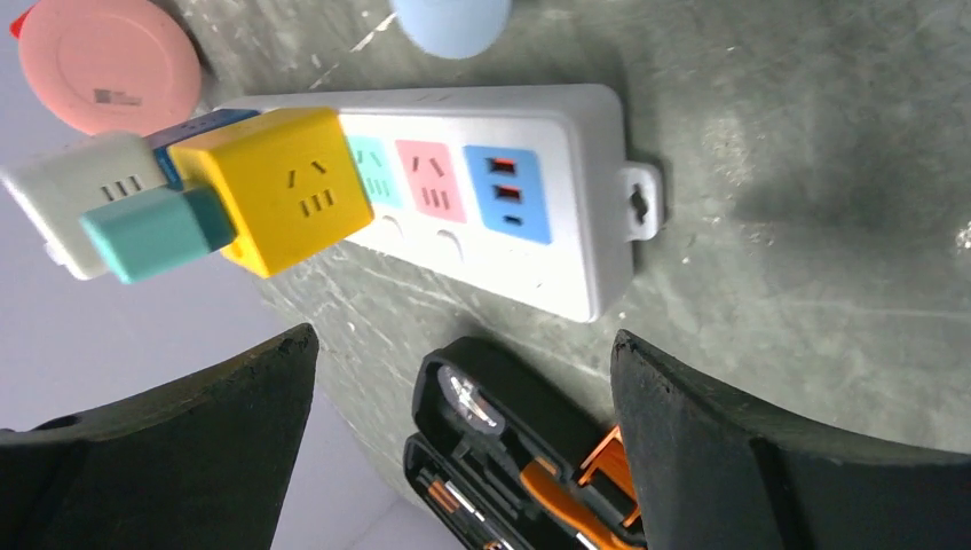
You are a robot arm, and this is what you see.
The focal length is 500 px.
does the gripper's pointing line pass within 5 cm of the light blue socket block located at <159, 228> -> no
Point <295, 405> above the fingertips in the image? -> no
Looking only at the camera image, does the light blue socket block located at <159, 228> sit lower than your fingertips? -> no
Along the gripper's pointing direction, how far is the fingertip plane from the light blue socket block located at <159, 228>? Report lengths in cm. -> 5.4 cm
